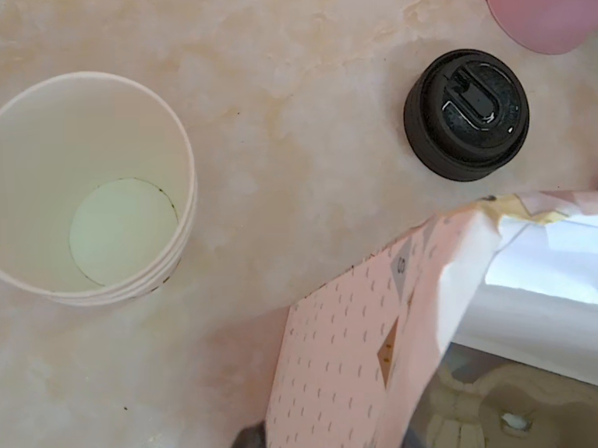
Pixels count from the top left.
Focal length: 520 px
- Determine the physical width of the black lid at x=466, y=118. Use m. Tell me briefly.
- The black lid at x=466, y=118 has a width of 0.087 m.
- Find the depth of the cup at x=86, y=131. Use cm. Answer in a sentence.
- From where the picture was taken, the cup at x=86, y=131 is about 25.7 cm away.
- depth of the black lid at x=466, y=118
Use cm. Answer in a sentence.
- Seen from the camera, the black lid at x=466, y=118 lies at a depth of 37.5 cm.
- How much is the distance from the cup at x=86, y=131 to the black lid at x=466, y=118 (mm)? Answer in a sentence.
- The actual distance between the cup at x=86, y=131 and the black lid at x=466, y=118 is close to 248 mm.
